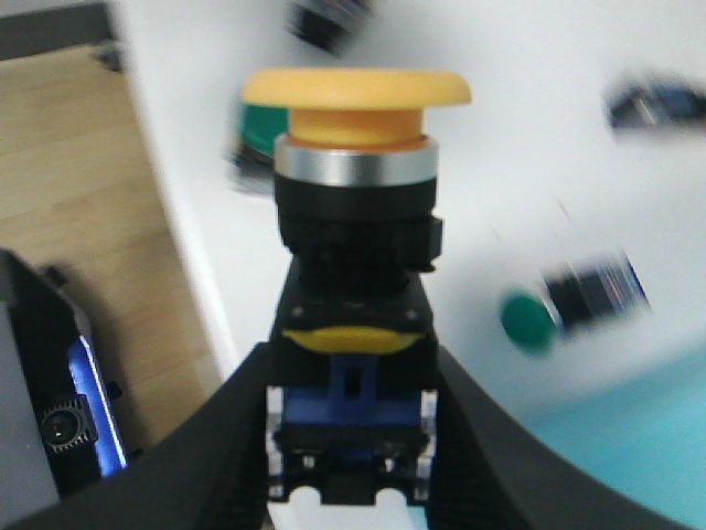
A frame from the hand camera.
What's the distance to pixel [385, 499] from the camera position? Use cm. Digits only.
28.9

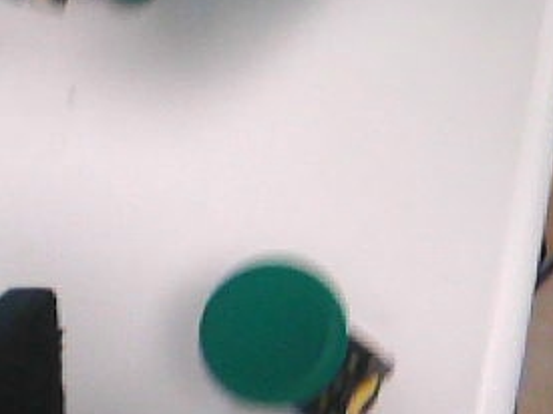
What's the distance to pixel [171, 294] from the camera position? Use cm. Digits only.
34.4

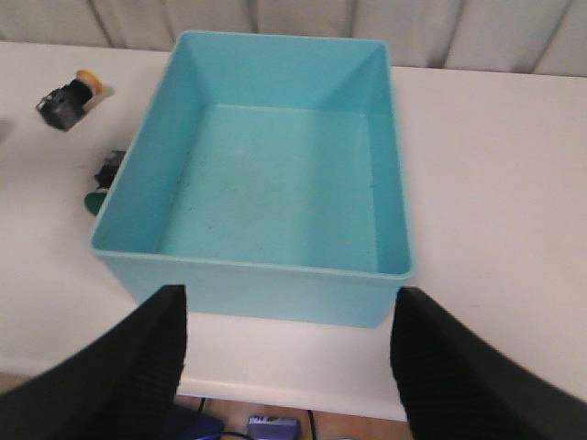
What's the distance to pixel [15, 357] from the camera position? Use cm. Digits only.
37.8

